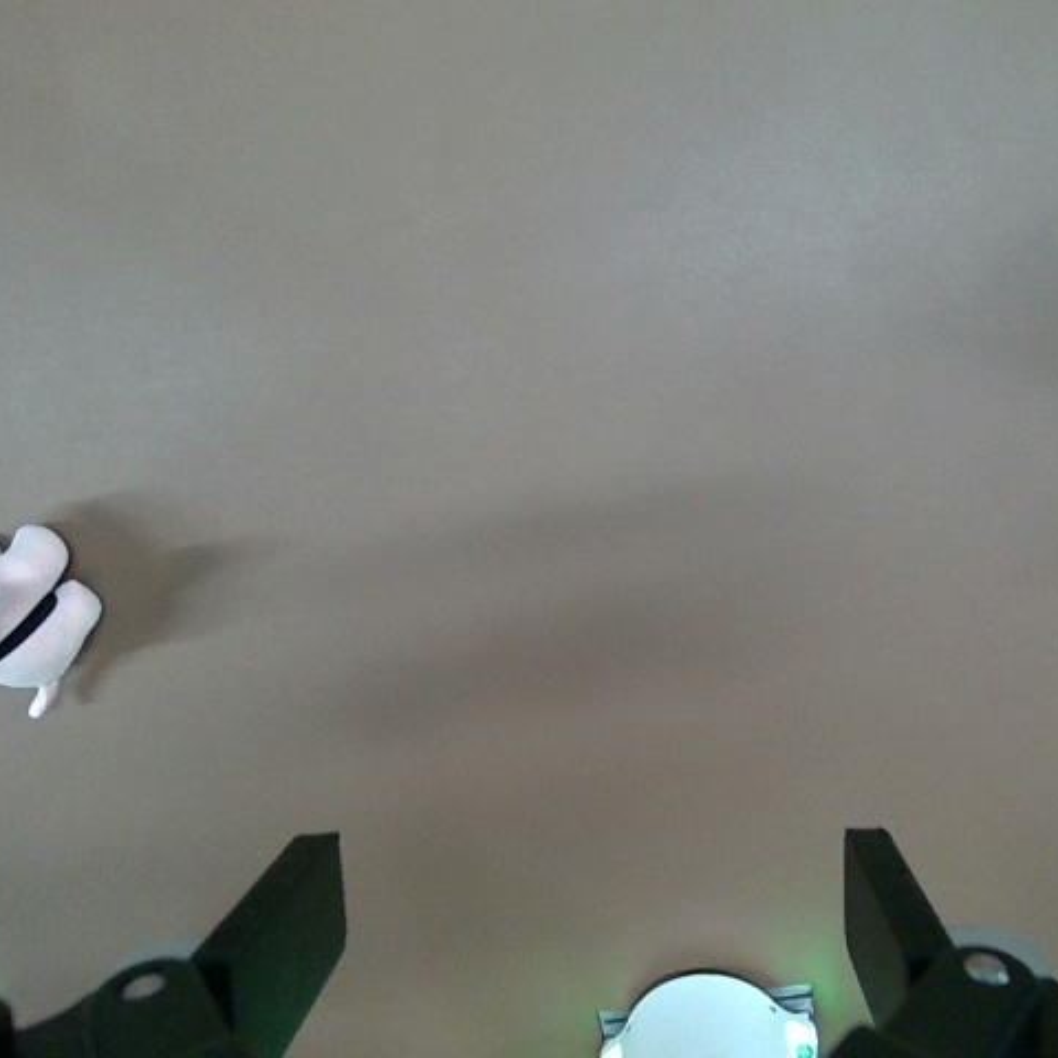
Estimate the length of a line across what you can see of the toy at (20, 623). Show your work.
Real span ≈ 11.8 cm
Edges: (20, 530), (20, 686)
Span in pixels = 686 - 530 = 156 px
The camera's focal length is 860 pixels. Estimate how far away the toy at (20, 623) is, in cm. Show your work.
Distance = focal length * real span / span in pixels = 860 * 11.8 / 156 = 65.1 cm
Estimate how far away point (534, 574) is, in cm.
65.6
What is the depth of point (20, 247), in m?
0.620
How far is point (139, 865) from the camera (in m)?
0.734
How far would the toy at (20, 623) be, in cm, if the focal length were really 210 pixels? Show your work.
Distance = focal length * real span / span in pixels = 210 * 11.8 / 156 = 15.9 cm
